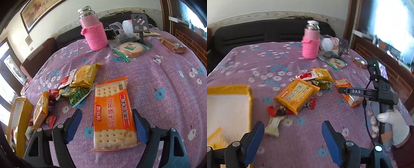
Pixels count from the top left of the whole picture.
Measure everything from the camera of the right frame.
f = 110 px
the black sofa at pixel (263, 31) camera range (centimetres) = 122
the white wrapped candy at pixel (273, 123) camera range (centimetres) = 20
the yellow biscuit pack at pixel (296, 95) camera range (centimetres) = 27
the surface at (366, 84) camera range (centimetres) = 42
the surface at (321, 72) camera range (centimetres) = 38
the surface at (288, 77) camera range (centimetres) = 36
